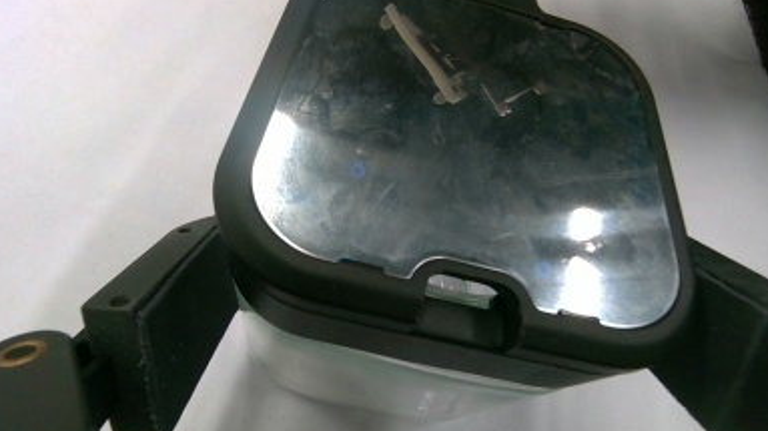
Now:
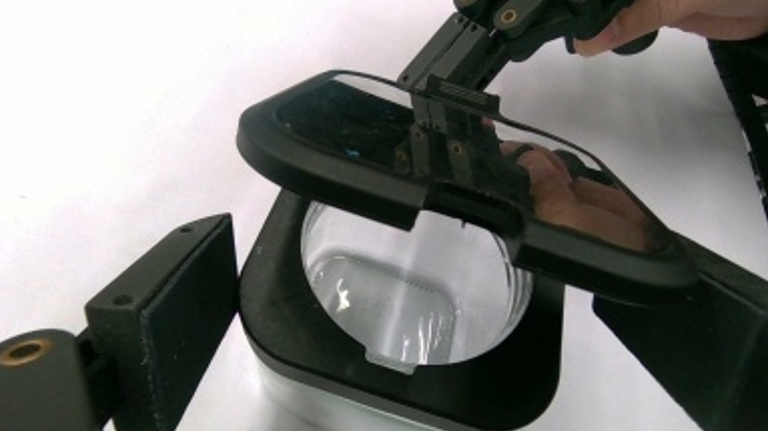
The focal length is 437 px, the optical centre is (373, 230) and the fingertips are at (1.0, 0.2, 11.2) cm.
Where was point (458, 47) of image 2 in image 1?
out of view
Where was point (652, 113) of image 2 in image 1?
[677, 58]
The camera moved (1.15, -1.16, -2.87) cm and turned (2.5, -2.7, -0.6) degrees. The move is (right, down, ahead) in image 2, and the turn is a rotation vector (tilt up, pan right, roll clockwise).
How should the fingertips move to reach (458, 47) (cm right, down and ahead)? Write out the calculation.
Match in image 1: out of view, so can't triangulate
Estimated depth ≈ 15.2 cm
Right of the camera = (x - centre x) * depth / focal length = (458 - 373) * 15.2 / 437 = 3.0 cm
Down from the camera = (y - centre y) * depth / focal length = (47 - 230) * 15.2 / 437 = -6.4 cm
From the fingertips = (right, down, depth) - fingertips = (3.0, -6.4, 15.2) - (1.0, 0.2, 11.2) = (2.0, -6.6, 4.0) cm
Between the fingers? no
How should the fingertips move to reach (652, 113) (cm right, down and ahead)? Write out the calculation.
Match in image 1: (677, 58)
Lens distortion: small
Corrected for the turn = (677, 58) rotated by (-2.5, 2.7, 0.6) degrees = (705, 77)
Shift in x = 705 - 652 = 53 px
Pixels from centre = 705 - 373 = 332 px
Depth = (focal length * move right - pixels from centre * move ahead) / shift = (437 * 1.15 - 332 * (-2.87)) / 53 = (502.55 - (-952.84)) / 53 = 1455.39 / 53 = 27.5 cm
Right of the camera ≈ 17.8 cm
Down from the camera ≈ -7.5 cm
From the fingertips = (right, down, depth) - fingertips = (17.8, -7.5, 27.5) - (1.0, 0.2, 11.2) = (16.8, -7.7, 16.3) cm
Between the fingers? no
